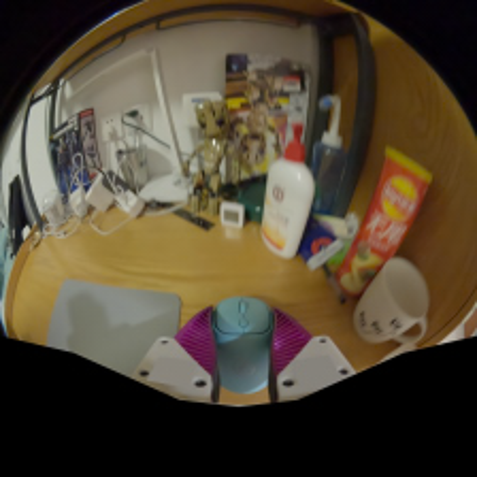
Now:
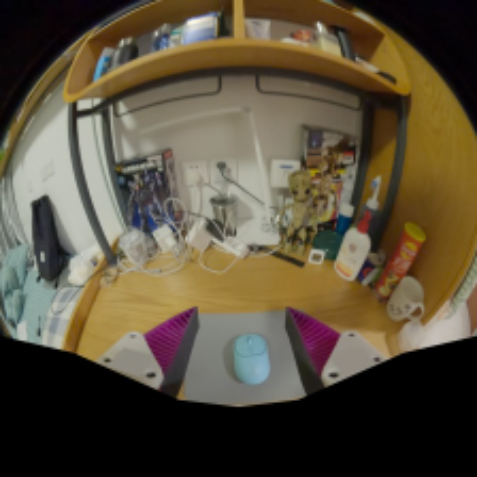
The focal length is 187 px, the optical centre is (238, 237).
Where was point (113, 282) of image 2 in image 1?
[36, 246]
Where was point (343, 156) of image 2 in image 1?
[284, 81]
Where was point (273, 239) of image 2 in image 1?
[181, 194]
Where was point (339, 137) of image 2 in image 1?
[275, 59]
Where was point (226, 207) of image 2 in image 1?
[127, 156]
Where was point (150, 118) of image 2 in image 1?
[81, 86]
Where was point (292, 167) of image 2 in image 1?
[208, 99]
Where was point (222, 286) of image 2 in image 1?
[99, 249]
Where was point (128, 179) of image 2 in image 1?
[56, 145]
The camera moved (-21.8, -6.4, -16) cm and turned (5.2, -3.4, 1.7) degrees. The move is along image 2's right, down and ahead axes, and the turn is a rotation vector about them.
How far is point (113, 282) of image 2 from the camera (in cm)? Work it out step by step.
In image 1: (36, 246)
Lens distortion: too large to triangulate
Depth by eye ≈ 47.0 cm
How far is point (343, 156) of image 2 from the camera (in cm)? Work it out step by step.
In image 1: (284, 81)
Lens distortion: too large to triangulate
Depth by eye ≈ 46.7 cm
